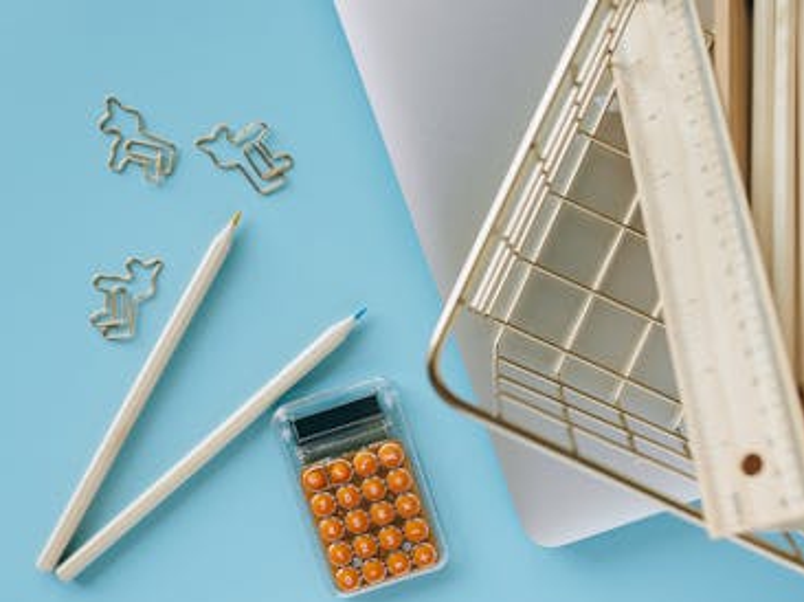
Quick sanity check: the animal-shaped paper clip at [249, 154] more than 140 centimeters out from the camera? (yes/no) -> No
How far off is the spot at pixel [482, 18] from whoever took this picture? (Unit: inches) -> 26.7 inches
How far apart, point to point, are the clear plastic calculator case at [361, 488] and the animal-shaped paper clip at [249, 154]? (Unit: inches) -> 6.0 inches
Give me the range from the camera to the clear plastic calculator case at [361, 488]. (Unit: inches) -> 28.4 inches
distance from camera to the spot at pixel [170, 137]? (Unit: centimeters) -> 73.8 centimeters
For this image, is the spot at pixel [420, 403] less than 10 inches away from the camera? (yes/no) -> No
